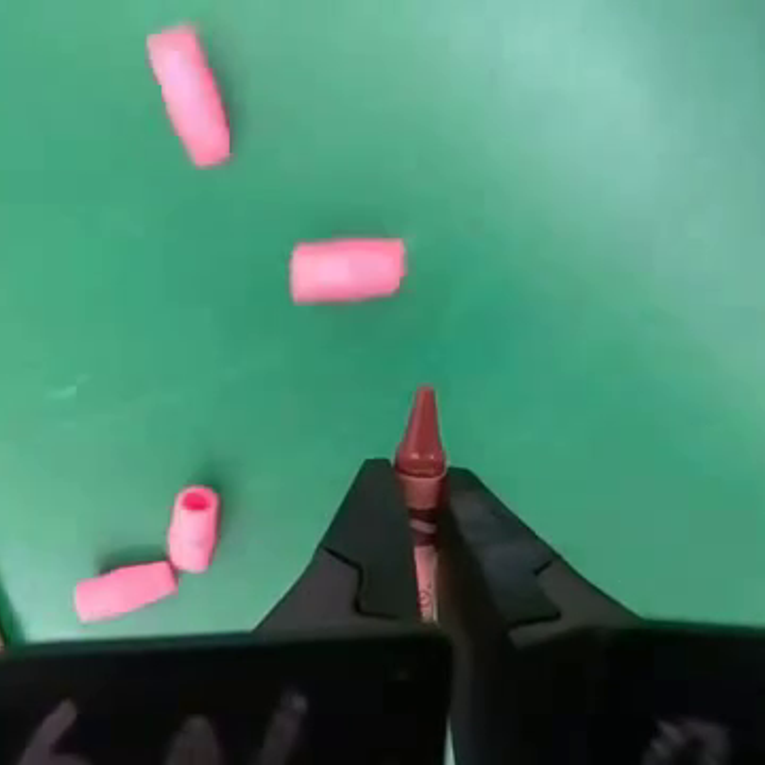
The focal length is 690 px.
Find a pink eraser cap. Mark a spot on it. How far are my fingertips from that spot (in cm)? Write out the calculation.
Where the fingertips would meet: at (423, 502), depth ≈ 10.9 cm
Pink eraser cap: at (181, 66), depth ≈ 15.1 cm
Ahead = object depth − fingertip depth = 15.1 − 10.9 = 4.2 cm
Right of the fingertips ≈ -4.9 cm
Down from the fingertips ≈ -8.9 cm
Total distance = √(ahead² + right² + down²) = √(4.2² + (-4.9)² + (-8.9)²) = 11.0 cm
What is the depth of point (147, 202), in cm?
17.7
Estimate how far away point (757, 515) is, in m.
0.176
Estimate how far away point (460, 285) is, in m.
0.172
